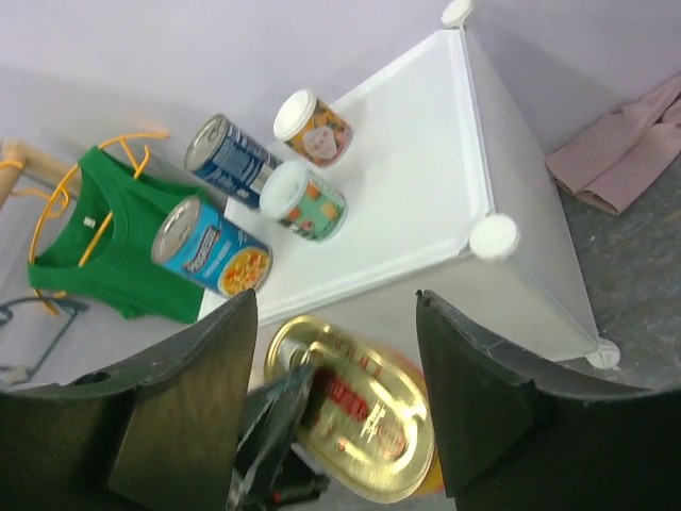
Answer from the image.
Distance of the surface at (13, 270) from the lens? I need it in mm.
Estimated at 713 millimetres.

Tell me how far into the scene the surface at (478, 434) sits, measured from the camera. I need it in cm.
I'd estimate 8.4 centimetres.

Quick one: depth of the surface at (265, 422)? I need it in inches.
The surface at (265, 422) sits about 10.4 inches away.

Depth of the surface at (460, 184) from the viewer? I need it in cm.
34.8 centimetres.

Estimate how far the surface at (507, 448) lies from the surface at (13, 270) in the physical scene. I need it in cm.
That's roughly 87.6 centimetres.

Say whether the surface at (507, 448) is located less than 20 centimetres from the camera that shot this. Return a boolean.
True

